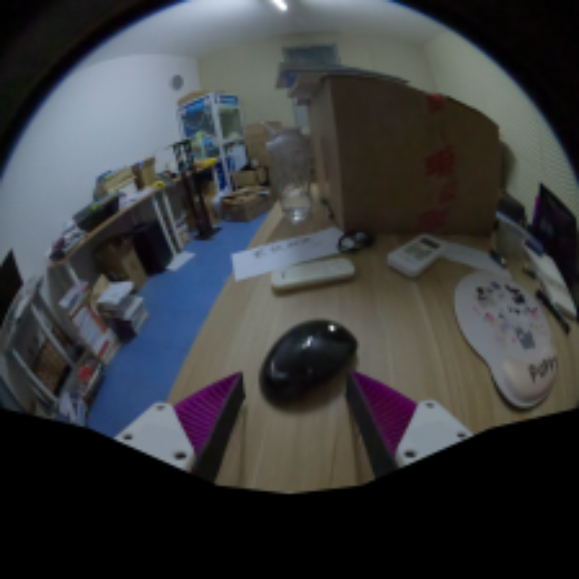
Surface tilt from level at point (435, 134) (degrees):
90
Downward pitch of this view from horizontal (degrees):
39
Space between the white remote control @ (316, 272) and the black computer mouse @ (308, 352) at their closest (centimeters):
9.4
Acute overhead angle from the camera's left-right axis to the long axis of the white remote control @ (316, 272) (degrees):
7
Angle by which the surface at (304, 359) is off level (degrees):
19
